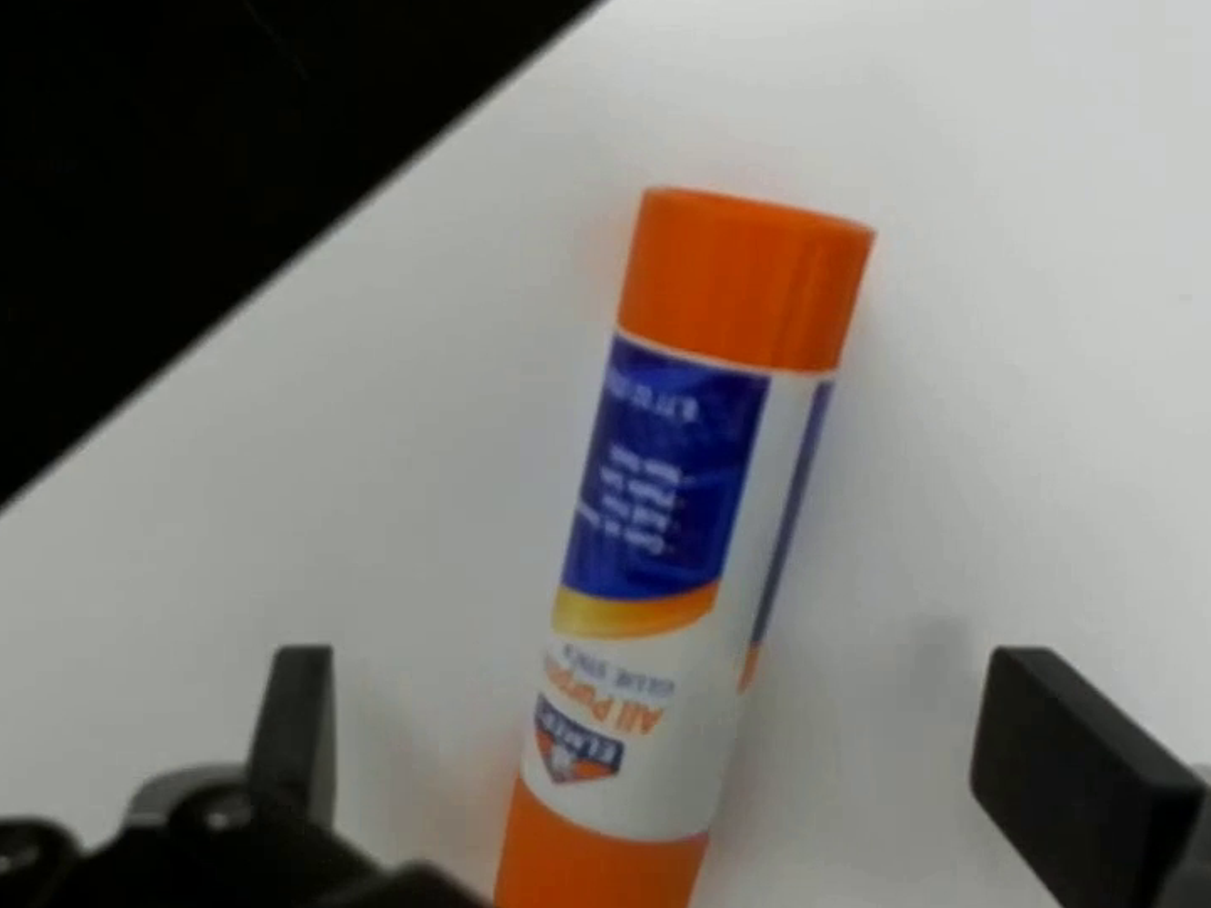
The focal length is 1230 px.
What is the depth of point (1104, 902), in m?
0.132
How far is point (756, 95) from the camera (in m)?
0.146
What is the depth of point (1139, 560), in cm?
16.2
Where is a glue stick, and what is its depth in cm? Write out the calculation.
Pixel: (666, 498)
Edge pixels: (565, 552), (770, 608)
Apparent size = √((770 − 565)² + (608 − 552)²) = 213 px
True size ≈ 2.4 cm
Distance = focal length × true size / apparent size = 1230 × 2.4 / 213 = 13.9 cm
